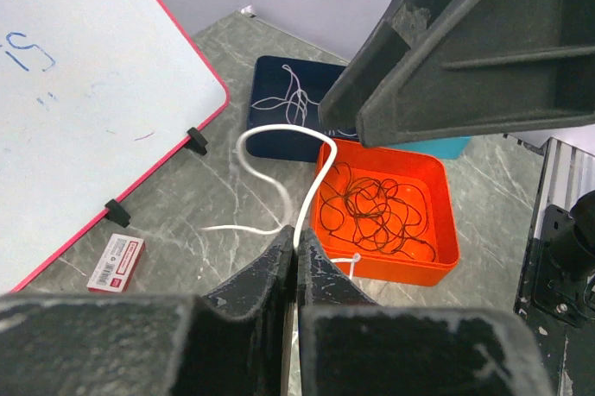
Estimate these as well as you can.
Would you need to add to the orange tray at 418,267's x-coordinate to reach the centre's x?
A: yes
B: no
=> B: no
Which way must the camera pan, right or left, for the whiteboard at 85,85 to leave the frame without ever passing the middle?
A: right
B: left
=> A: right
